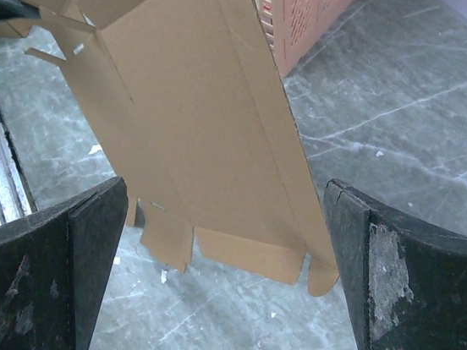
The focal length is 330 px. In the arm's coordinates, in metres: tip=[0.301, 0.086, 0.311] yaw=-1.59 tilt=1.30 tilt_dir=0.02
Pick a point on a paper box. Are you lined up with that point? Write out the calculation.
Paper box: pixel (190, 106)
Where the gripper would land if it went straight down: (254, 225)
Error right in the image: about -0.037 m
Error up in the image: about 0.074 m
Image right, in the arm's axes = (cos(yaw), sin(yaw)) = (cos(-1.59), sin(-1.59)) = (-0.019, -1.000)
Image up, in the arm's axes = (-sin(yaw), cos(yaw)) = (1.000, -0.019)
Move = error right * image right + error up * image up = -0.037 * (-0.019, -1.000) + 0.074 * (1.000, -0.019) = (0.075, 0.036) m
Target = tip + move = (0.301, 0.086) + (0.075, 0.036) = (0.376, 0.122) m
Distance to move = sqrt(0.075^2 + 0.036^2) = 0.083 m
Lined up (within 0.02 m)? 0.083 >= 0.02, so no
